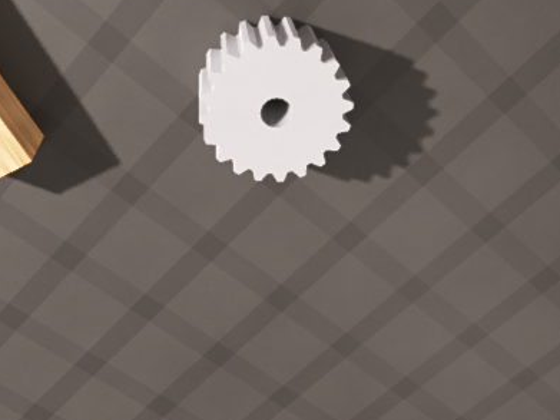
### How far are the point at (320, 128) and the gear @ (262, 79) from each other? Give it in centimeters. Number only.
2.2

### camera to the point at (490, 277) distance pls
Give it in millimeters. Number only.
261

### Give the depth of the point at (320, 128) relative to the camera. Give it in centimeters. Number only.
20.1

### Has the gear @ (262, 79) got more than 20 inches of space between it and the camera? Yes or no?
no

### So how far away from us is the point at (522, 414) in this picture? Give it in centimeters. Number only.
29.8

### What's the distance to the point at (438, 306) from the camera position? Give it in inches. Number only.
10.4

